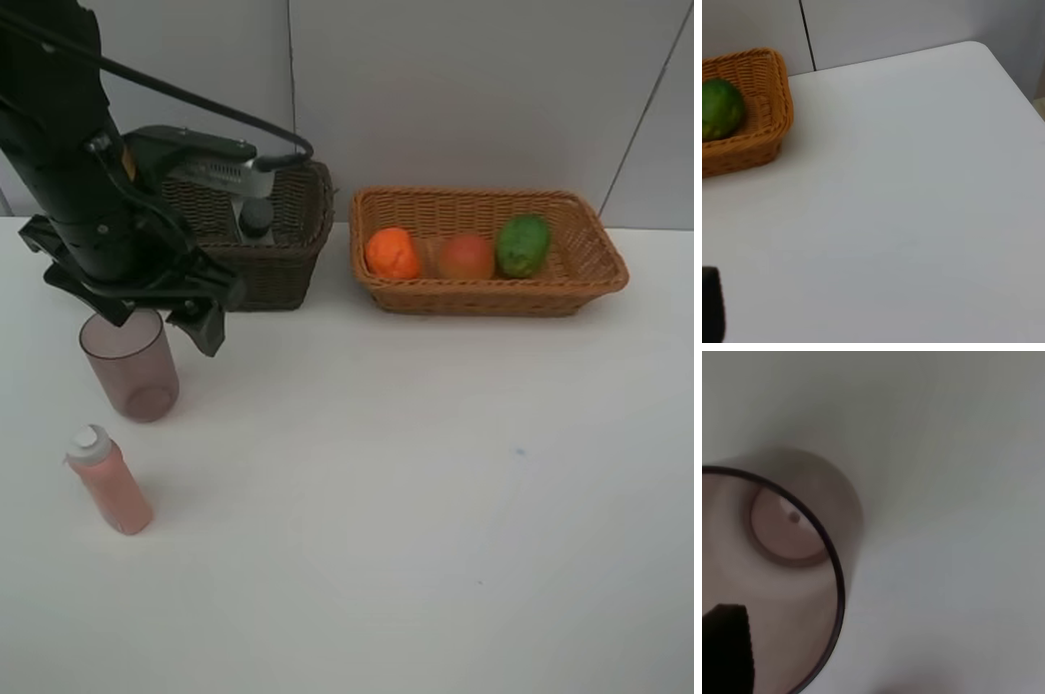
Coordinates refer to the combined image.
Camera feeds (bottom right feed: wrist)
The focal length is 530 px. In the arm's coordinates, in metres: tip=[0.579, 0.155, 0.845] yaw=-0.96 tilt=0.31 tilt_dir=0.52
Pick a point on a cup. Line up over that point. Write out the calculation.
Cup: pixel (731, 562)
Where the gripper would land: (912, 531)
Error right in the image ≈ -0.074 m
Error up in the image ≈ -0.010 m
Image right, in the arm's axes = (cos(yaw), sin(yaw)) = (cos(-0.96), sin(-0.96)) = (0.574, -0.819)
Image up, in the arm's axes = (-sin(yaw), cos(yaw)) = (0.819, 0.574)
Move = error right × image right + error up × image up = -0.074 × (0.574, -0.819) + (-0.010) × (0.819, 0.574) = (-0.051, 0.055) m
Goal = tip + move = (0.579, 0.155) + (-0.051, 0.055) = (0.528, 0.210) m
Length of the move = √((-0.051)² + 0.055²) = 0.075 m
Lined up already (within 0.02 m)? 0.075 ≥ 0.02, so no
